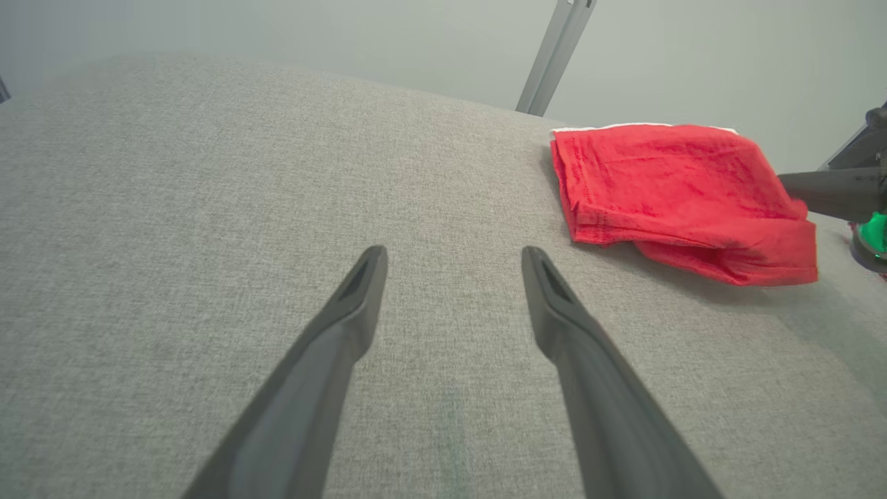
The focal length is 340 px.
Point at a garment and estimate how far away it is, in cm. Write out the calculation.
Position in the image: (673, 188)
Opposite edges: (561, 200), (806, 208)
Size in pixels = sqrt((806 - 561)^2 + (208 - 200)^2) = 245 px
Physical size ≈ 17.5 cm
Distance = focal length * physical size / size in pixels = 340 * 17.5 / 245 = 24.3 cm
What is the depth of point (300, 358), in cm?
6.7
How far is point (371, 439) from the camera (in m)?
0.13
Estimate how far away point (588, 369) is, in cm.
6.8
